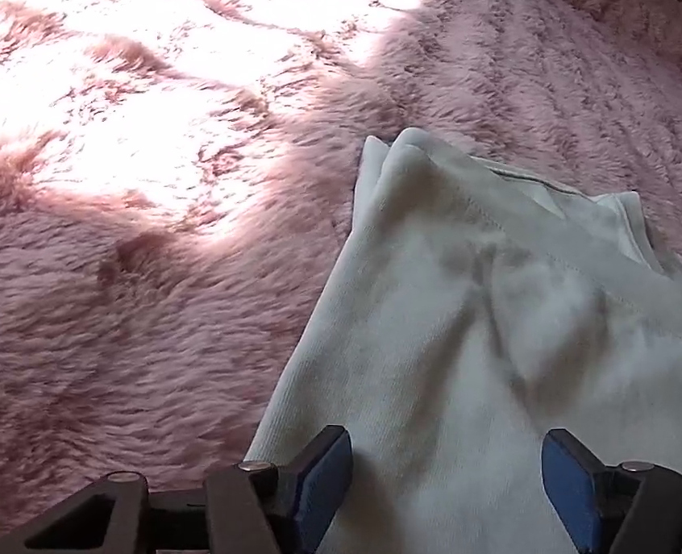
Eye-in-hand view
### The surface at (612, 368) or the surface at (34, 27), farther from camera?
The surface at (34, 27)

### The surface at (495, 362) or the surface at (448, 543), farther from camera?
The surface at (495, 362)

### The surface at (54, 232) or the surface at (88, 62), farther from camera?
The surface at (88, 62)

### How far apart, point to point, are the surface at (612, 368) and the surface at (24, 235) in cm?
22.5 cm

